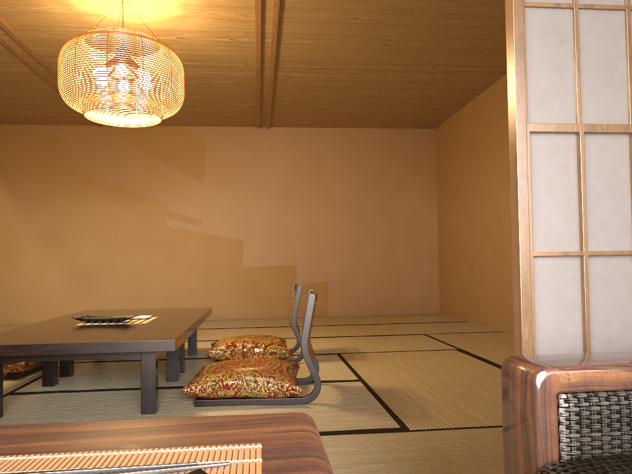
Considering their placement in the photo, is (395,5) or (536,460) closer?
(536,460)

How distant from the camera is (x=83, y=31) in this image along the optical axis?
13.7 ft

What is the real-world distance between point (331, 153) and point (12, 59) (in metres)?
3.80

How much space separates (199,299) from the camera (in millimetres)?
7002

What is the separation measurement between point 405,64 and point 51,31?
2.95 metres

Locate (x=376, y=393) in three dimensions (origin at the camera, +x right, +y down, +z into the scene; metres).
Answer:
(0.32, 0.77, 2.90)

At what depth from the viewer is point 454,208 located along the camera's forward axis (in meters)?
6.72

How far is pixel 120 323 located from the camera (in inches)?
127

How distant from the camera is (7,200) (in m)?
6.80

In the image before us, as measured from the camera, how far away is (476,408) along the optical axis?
258 cm

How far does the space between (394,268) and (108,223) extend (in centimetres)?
372

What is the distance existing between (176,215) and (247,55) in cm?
286

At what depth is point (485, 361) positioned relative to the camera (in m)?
3.79

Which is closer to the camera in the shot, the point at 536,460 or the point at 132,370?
the point at 536,460

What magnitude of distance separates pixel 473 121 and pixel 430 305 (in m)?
2.51

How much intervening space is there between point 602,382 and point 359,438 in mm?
1464

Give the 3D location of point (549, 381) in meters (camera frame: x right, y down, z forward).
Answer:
(0.35, 0.20, 0.82)

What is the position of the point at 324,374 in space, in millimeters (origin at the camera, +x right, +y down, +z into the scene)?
(52, 793, 3415)

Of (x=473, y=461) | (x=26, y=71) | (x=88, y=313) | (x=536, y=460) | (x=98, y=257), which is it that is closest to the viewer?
(x=536, y=460)

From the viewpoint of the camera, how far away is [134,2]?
12.3ft

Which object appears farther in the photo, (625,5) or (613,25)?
(613,25)

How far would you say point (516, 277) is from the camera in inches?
50.1

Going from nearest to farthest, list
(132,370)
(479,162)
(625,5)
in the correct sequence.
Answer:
(625,5) < (132,370) < (479,162)
